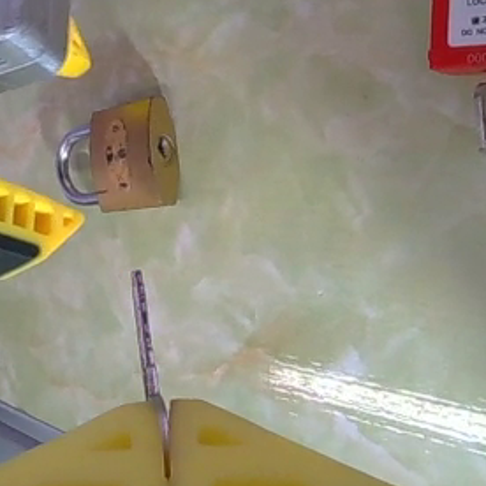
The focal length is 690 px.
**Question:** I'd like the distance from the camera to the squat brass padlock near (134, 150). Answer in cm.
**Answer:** Looks like 29.6 centimetres.

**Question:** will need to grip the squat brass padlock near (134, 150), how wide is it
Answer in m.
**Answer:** Around 0.047 metres, I'd say.

